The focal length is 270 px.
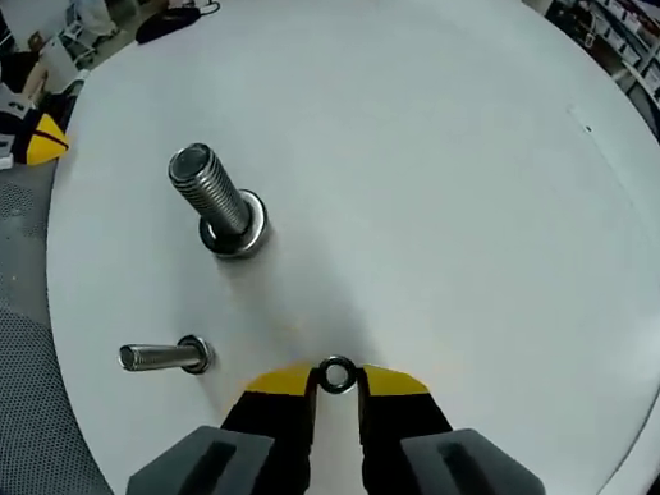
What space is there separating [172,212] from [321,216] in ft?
0.32

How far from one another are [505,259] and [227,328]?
167 millimetres

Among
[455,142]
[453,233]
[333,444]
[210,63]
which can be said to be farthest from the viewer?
[210,63]

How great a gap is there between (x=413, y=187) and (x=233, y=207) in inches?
4.16

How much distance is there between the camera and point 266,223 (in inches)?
5.30

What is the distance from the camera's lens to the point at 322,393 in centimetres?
11.9

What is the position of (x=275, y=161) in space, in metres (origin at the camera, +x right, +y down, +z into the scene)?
(-0.034, -0.054, 0.163)

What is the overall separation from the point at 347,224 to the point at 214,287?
8.1 centimetres

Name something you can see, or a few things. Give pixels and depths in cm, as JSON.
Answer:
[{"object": "slimmer stud", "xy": [160, 356], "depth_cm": 8.3}, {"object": "white bench", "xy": [438, 174], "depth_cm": 16.1}, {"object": "thick threaded stud", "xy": [214, 196], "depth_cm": 9.6}]

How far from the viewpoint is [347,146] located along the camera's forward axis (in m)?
0.17

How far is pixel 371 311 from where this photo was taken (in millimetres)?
133

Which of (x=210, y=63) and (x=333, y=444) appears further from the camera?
(x=210, y=63)

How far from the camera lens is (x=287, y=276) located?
0.455 ft

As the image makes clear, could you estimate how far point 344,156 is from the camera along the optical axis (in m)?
0.16

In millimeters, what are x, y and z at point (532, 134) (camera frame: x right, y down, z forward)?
(188, -105, 182)

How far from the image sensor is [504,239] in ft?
0.48

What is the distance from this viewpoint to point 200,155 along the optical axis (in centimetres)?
8.4

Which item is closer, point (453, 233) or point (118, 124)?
point (453, 233)
